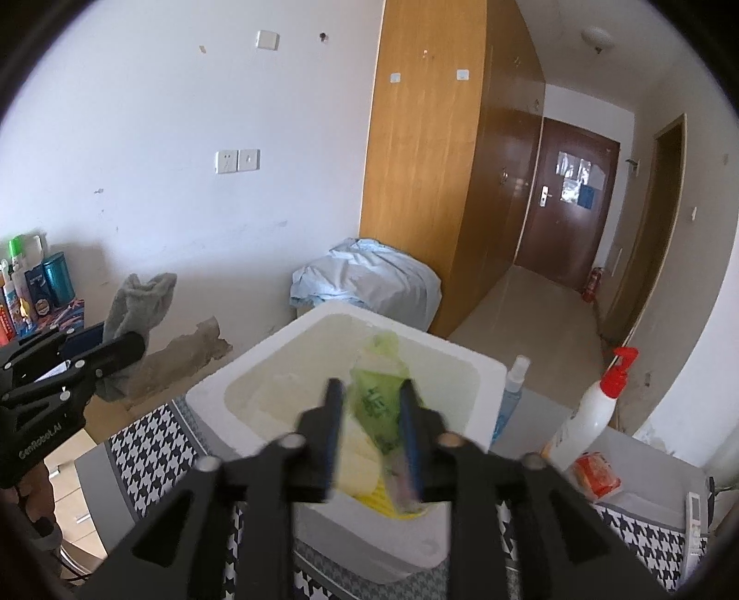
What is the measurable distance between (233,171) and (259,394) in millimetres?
986

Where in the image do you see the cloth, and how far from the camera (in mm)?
[139,300], 124 mm

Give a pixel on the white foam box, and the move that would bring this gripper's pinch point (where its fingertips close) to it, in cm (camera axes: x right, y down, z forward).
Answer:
(462, 365), offset (7.3, 0.4, 8.6)

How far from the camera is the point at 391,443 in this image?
107 mm

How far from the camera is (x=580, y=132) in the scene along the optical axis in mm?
2108

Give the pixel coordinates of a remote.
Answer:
[693, 513]

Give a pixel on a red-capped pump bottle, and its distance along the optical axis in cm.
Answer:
(596, 406), 20.3 cm

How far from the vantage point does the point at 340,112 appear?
108.8 cm

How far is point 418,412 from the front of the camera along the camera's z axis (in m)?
0.096

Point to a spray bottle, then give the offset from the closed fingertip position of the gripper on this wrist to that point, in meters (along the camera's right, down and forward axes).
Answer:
(511,393), offset (0.161, 0.055, 0.159)

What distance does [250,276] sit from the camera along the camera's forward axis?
112.8cm

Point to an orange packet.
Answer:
[596,476]

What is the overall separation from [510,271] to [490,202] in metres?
1.842

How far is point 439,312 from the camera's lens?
147.2cm

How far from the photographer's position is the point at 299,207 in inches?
46.67

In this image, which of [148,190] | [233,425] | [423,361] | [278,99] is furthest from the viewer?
[278,99]

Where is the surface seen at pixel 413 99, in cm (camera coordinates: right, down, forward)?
(20.9, -103.9, 106.6)

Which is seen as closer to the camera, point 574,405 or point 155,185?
point 155,185

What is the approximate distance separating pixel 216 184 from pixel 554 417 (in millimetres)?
1149

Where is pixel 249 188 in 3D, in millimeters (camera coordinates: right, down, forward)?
(-465, -484, 944)

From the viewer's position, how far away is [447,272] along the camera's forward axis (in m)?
1.357

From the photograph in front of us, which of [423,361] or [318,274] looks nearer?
[423,361]

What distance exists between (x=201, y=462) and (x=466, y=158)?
1.327m
